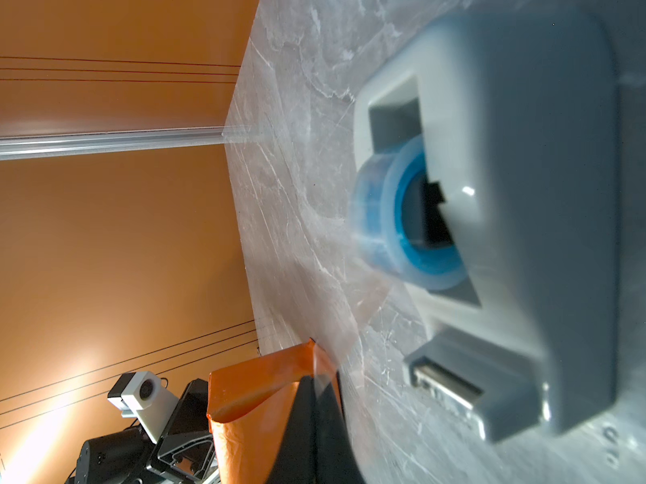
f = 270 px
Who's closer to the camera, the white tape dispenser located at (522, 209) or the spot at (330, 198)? The white tape dispenser located at (522, 209)
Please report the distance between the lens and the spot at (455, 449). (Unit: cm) 15.8 cm
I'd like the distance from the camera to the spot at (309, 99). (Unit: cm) 24.1 cm
